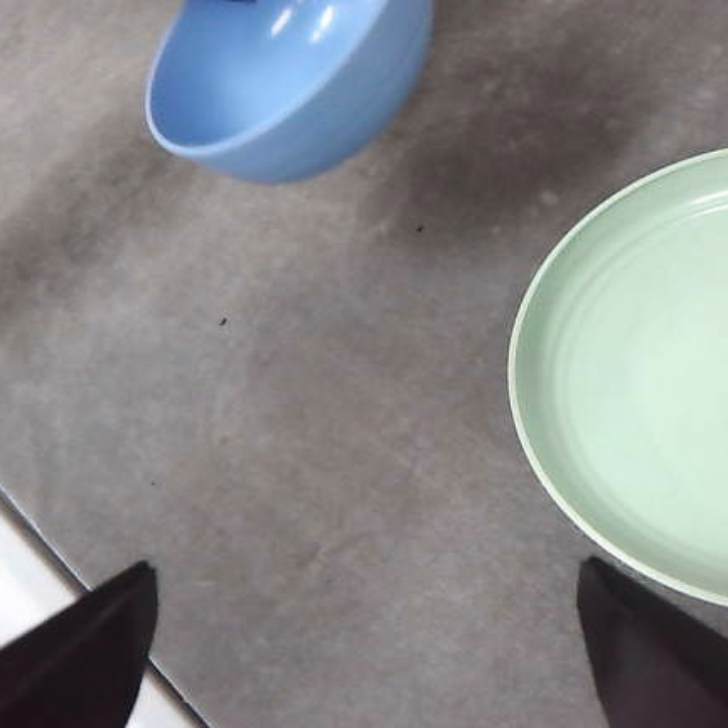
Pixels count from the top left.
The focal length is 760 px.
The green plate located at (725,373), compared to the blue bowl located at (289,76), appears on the right side in the image.
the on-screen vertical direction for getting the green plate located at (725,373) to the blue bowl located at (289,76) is up
